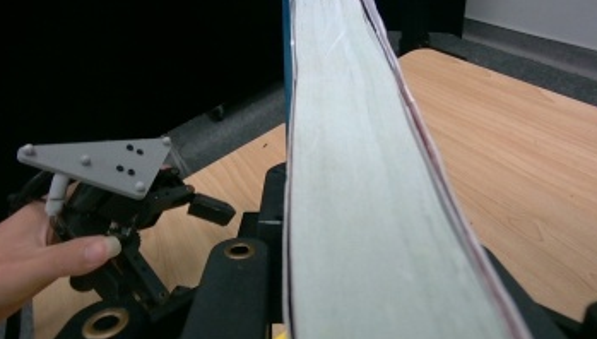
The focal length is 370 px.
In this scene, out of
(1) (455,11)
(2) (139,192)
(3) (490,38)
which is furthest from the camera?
(3) (490,38)

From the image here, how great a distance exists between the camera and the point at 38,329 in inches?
14.02

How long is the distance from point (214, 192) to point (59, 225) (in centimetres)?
19.9

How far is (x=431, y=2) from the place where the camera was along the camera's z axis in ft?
4.540

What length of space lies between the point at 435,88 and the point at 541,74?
1168 millimetres

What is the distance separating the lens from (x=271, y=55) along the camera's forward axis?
1.551 metres

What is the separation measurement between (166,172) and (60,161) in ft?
0.395

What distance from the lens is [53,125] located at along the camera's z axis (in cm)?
119.4

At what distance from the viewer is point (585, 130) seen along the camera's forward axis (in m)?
0.374

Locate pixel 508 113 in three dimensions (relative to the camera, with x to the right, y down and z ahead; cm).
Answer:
(23.8, -6.3, 41.7)

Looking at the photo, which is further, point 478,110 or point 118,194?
point 478,110

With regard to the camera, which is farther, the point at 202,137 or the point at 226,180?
the point at 202,137

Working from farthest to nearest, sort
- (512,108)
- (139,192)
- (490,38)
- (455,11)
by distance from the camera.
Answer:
(490,38) → (455,11) → (512,108) → (139,192)

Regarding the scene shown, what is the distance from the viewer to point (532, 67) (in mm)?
1406

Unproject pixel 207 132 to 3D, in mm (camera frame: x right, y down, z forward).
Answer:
(-394, -160, 1618)

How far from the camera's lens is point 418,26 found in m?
1.453

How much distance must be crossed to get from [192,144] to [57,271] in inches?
54.59

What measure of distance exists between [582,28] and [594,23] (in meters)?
0.038

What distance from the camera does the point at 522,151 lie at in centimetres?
37.4

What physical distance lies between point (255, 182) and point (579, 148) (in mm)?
334

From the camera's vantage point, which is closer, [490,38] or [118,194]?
[118,194]

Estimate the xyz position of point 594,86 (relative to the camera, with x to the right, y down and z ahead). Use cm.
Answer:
(100.7, -28.2, 125.2)

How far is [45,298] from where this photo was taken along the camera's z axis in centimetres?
38.2
